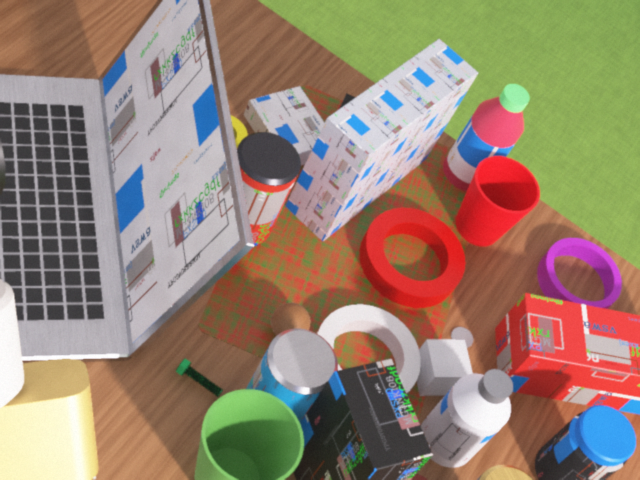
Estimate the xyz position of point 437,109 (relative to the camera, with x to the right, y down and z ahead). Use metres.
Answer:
(0.124, -0.138, 1.263)

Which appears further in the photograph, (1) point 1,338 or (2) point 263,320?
(2) point 263,320

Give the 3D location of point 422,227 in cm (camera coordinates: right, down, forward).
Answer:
(11.4, -1.4, 132.6)

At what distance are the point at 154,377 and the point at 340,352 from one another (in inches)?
7.76

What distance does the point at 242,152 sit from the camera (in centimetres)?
117.7

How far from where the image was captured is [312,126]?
4.429 feet

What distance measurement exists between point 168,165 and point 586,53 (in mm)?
1670

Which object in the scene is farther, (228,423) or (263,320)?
(263,320)

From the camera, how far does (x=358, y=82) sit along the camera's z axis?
1450 mm

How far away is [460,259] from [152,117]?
37.2cm

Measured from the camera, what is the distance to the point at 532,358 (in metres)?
1.206

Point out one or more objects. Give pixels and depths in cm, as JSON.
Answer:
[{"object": "coin", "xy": [462, 335], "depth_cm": 128.5}]

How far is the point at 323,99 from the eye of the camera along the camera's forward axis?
1416 millimetres

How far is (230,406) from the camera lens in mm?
1073

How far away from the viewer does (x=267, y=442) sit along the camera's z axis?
110.4cm

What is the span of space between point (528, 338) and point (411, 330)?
0.421ft

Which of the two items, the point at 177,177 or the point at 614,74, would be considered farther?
the point at 614,74

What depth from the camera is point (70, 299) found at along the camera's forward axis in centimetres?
115.7
